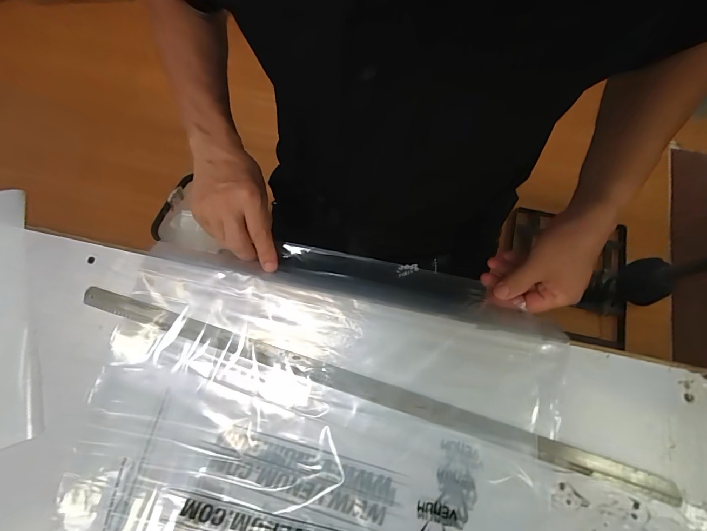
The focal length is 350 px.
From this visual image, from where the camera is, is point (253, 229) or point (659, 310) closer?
point (253, 229)

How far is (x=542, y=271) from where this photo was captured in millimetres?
363

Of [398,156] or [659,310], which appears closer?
[398,156]

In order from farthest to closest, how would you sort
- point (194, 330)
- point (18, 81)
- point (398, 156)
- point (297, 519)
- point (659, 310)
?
point (18, 81) → point (659, 310) → point (398, 156) → point (194, 330) → point (297, 519)

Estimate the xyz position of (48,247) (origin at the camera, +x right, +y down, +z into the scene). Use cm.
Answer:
(-35.5, -2.1, 40.4)

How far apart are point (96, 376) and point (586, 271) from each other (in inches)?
19.52

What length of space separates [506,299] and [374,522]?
0.254 metres

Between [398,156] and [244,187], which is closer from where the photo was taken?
[244,187]

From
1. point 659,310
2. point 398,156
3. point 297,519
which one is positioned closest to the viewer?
point 297,519

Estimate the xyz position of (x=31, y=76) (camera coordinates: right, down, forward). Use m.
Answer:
(-1.589, -0.932, 1.710)

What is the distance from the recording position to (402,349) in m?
0.353

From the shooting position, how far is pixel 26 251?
1.313 ft

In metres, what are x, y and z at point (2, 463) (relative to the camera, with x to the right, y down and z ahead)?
(-0.341, 0.192, 0.337)

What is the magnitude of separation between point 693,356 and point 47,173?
2743 mm

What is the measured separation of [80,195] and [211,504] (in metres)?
2.103

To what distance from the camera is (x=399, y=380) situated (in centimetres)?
34.3

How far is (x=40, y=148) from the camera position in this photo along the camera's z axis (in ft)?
5.650

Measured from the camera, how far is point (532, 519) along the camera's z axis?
1.019 ft

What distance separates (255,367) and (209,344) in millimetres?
53

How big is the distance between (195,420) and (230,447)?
1.77 inches

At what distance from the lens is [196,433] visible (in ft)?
1.106

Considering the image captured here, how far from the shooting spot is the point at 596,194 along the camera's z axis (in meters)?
0.347

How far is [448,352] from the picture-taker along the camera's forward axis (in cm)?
34.9
